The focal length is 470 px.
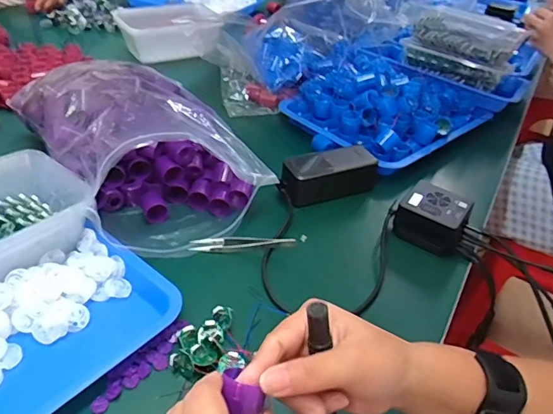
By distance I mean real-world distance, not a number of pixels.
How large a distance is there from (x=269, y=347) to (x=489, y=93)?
2.548ft

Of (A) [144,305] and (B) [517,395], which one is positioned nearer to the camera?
(B) [517,395]

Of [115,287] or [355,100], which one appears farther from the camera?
[355,100]

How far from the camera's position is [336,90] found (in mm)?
802

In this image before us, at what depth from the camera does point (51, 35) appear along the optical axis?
1.126m

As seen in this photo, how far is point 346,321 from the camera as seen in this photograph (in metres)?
0.312

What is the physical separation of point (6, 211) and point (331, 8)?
0.807 m

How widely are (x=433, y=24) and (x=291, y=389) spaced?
0.868 meters

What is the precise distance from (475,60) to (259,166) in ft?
1.732

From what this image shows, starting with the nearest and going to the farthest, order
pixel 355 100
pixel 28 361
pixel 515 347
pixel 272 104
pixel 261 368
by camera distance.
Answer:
pixel 261 368 < pixel 28 361 < pixel 355 100 < pixel 272 104 < pixel 515 347

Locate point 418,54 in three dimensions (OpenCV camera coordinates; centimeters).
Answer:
(27.9, -29.9, 91.2)

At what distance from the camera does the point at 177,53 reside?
40.09 inches

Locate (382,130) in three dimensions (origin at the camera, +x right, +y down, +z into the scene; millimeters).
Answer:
(167, -122, 737)

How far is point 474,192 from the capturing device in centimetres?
72.9

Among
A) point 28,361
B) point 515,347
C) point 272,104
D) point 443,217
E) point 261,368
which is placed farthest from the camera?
point 515,347

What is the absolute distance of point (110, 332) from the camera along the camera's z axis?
1.520ft

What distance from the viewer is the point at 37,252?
1.633 feet

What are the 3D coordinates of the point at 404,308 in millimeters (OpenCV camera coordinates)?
(147, 117, 536)

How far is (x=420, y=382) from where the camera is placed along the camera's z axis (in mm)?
317

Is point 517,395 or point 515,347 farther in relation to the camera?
point 515,347

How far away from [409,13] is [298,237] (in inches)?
40.12

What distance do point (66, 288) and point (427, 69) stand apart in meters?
0.756

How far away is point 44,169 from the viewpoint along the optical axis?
56.7cm
